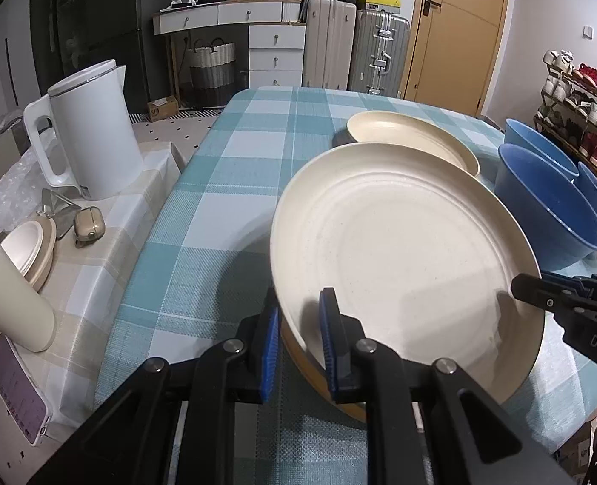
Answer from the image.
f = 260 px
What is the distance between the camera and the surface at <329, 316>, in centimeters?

approximately 9 cm

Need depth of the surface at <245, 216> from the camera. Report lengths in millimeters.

approximately 263 mm

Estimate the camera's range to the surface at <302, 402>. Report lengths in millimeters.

approximately 156 mm

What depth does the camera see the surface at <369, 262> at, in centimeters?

approximately 17 cm

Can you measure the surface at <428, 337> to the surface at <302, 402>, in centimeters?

approximately 10 cm

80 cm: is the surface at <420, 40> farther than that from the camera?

yes

